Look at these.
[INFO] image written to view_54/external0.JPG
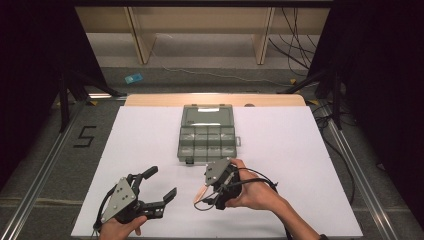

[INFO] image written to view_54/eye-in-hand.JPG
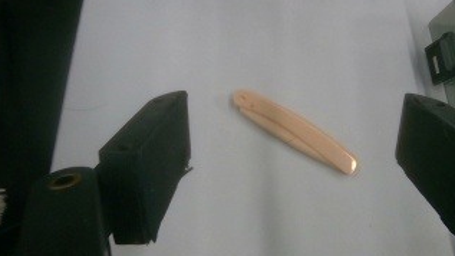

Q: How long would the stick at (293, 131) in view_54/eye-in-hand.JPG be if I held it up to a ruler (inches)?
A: 3.2
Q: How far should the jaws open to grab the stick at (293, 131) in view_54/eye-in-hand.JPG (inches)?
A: 0.6
